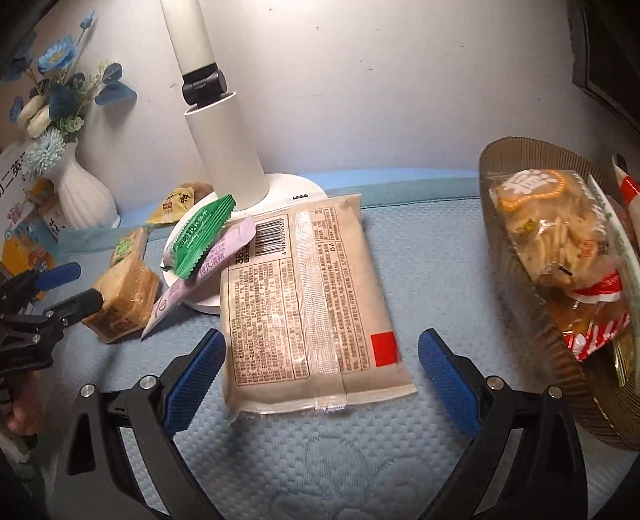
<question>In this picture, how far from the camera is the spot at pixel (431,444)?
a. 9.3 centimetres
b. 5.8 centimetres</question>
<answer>a.</answer>
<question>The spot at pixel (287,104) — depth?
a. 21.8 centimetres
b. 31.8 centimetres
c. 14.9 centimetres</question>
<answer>a.</answer>
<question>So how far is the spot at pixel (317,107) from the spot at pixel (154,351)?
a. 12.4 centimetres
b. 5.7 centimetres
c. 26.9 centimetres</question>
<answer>c.</answer>
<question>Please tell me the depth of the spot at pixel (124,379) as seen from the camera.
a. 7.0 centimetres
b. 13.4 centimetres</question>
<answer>b.</answer>
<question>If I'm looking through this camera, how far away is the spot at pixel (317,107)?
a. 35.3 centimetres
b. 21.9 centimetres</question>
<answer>b.</answer>
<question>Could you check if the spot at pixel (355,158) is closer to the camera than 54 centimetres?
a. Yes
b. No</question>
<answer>a.</answer>
